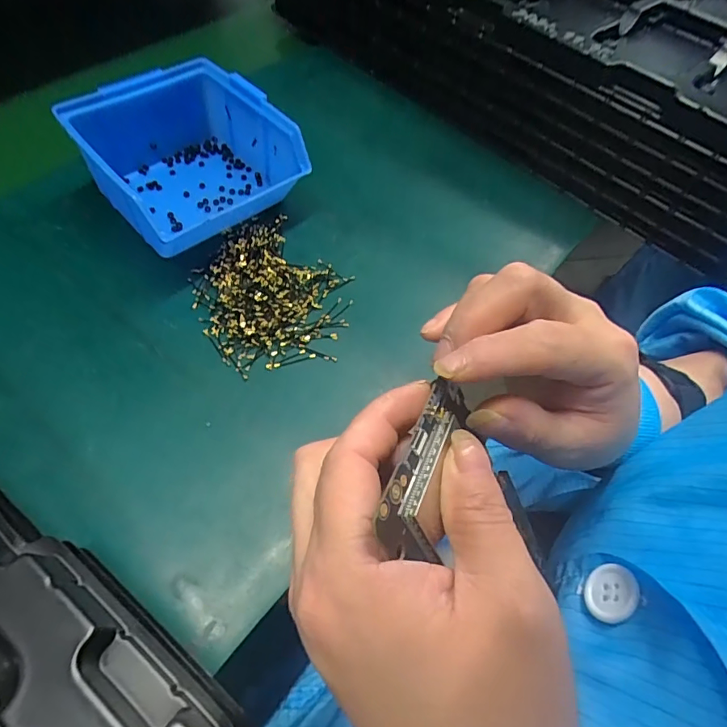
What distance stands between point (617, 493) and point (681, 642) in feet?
0.21

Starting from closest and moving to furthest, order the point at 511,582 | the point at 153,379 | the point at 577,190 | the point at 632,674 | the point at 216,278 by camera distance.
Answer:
the point at 511,582
the point at 632,674
the point at 153,379
the point at 216,278
the point at 577,190

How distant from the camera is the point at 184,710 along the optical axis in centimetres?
17.8

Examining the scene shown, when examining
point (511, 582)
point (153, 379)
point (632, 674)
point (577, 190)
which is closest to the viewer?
point (511, 582)

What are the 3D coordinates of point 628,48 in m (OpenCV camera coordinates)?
(0.234, -0.279, 0.416)

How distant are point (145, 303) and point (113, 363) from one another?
48mm

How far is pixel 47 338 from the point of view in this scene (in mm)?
301

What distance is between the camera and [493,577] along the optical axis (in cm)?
11.8

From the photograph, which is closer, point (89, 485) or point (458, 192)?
point (89, 485)

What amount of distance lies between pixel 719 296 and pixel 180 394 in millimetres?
336

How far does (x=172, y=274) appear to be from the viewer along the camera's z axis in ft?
1.09

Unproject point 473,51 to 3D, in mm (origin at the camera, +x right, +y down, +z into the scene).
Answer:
(97, -276, 415)

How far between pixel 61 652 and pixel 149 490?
8.9 centimetres

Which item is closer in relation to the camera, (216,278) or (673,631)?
(673,631)

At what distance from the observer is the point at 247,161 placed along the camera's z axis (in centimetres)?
38.0

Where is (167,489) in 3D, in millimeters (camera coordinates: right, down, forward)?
(-105, 68, 255)

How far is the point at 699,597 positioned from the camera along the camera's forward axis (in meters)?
0.15

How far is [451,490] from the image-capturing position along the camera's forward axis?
138mm

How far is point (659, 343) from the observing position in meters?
0.33

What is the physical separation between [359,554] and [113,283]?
0.29 metres

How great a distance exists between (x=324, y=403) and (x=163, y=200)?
0.21m

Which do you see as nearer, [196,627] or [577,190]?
[196,627]

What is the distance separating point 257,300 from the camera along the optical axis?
0.32 m
